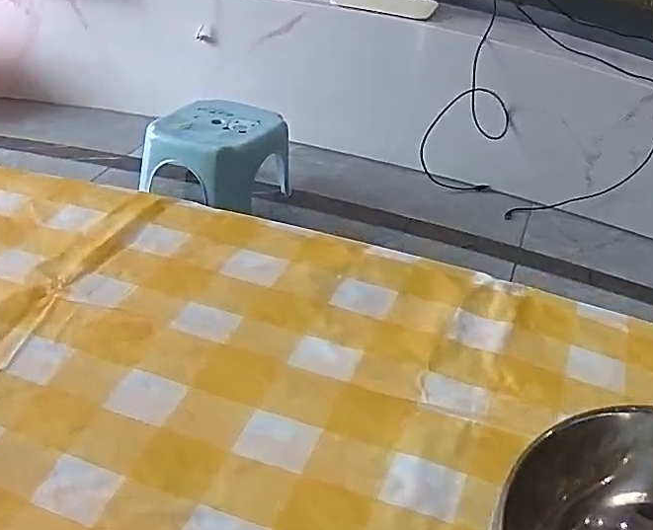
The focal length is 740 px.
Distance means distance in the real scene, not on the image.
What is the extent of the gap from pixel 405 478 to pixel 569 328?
0.146 meters

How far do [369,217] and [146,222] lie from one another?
34.62 inches

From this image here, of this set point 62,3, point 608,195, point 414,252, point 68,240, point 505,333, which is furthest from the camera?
point 62,3

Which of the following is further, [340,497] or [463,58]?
[463,58]

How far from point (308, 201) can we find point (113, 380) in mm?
1010

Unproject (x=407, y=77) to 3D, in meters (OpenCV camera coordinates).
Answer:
(0.139, -0.357, 1.361)

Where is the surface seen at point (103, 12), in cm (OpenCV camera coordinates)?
(-49.8, -56.3, 150.0)

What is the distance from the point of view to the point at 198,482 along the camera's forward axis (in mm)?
268

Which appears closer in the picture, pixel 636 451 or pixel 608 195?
pixel 636 451

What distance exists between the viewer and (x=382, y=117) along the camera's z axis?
140.9 centimetres

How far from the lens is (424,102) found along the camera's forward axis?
137.1cm

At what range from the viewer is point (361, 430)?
0.977 feet

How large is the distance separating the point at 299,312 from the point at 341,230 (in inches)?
34.84

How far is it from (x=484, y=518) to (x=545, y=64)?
3.783ft

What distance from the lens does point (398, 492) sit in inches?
10.69

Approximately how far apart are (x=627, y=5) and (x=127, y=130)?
1.061 m

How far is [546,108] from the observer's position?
51.24 inches

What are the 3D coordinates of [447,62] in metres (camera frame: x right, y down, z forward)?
(0.206, -0.380, 1.324)

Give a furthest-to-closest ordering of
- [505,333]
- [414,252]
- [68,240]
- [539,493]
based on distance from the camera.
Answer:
[414,252], [68,240], [505,333], [539,493]

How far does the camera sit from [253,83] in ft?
4.802

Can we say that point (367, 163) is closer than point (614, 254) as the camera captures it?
No

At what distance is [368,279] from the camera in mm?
395

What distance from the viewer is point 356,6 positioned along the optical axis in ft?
4.436
